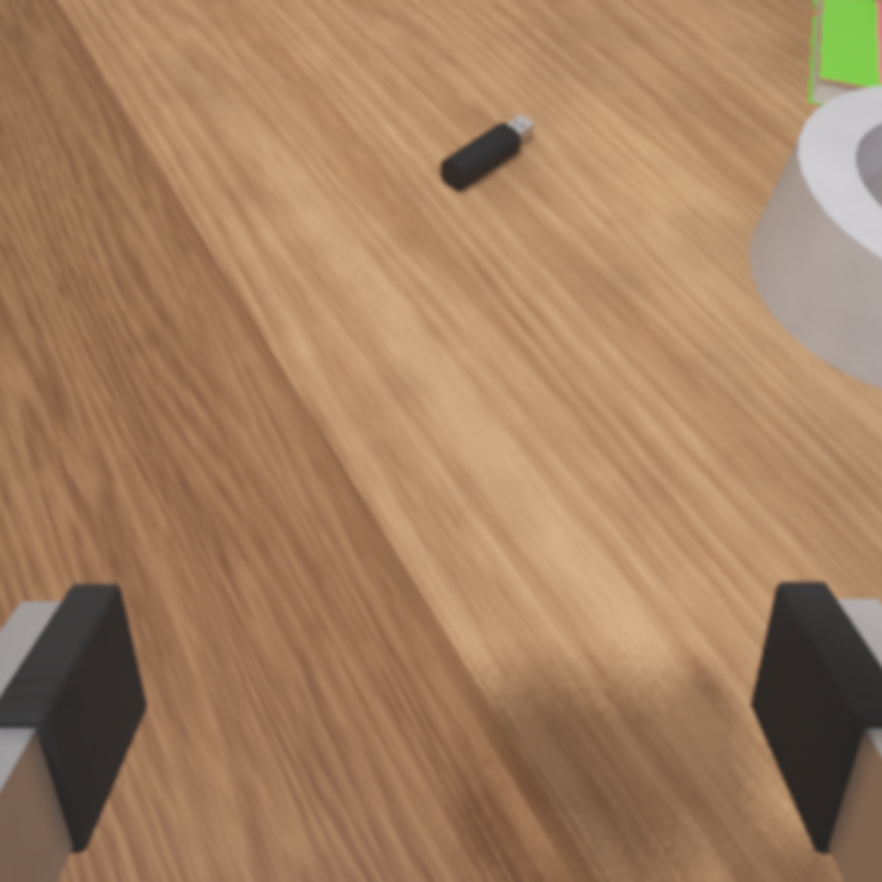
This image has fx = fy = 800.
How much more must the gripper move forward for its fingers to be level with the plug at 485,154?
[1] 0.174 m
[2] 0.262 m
2
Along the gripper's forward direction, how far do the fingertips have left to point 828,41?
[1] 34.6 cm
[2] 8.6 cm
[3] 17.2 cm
1
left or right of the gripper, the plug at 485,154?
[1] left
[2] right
2
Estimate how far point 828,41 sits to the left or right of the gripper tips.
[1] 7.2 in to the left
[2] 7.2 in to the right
2
